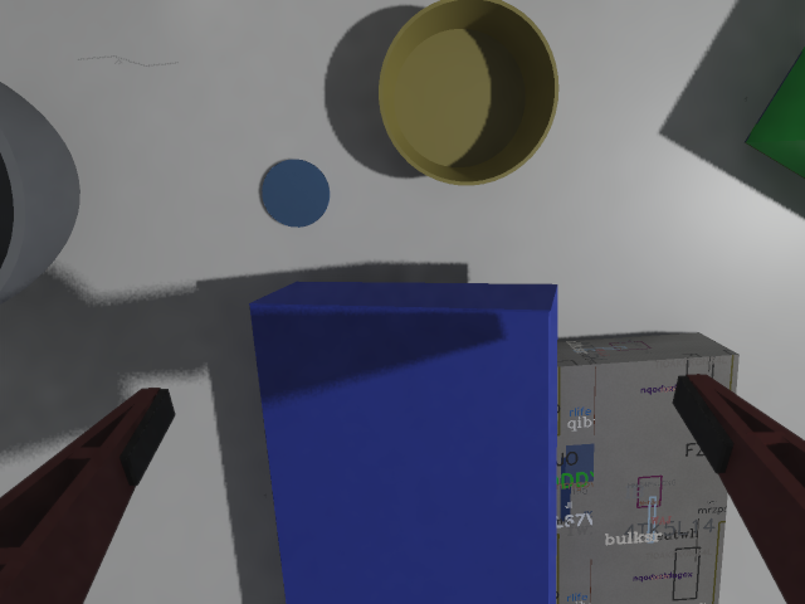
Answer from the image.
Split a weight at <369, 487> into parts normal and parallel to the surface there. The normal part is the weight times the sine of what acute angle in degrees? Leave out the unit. 70
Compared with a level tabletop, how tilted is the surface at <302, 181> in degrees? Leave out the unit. 0
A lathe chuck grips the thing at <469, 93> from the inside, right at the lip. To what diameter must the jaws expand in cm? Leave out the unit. 5
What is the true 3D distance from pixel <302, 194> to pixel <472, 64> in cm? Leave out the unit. 7
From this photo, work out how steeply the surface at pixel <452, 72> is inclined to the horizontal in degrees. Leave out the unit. 0
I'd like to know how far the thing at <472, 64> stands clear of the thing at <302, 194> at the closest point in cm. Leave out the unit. 3
